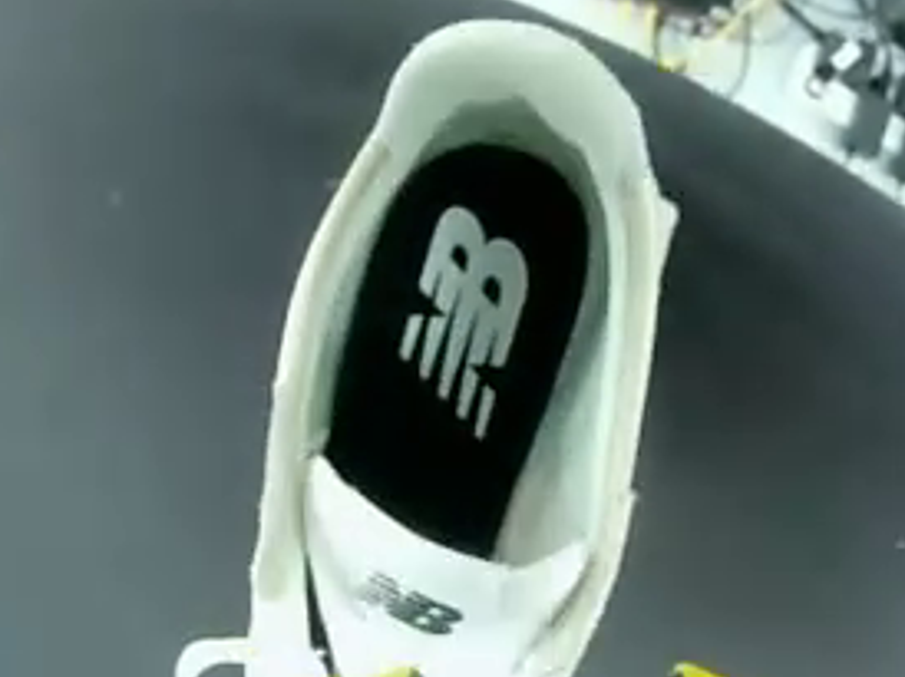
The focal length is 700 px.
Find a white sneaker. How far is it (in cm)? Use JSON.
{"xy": [467, 348], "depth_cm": 18.9}
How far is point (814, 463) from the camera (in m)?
0.238
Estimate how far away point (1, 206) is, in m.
0.217
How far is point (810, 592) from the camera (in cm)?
24.4
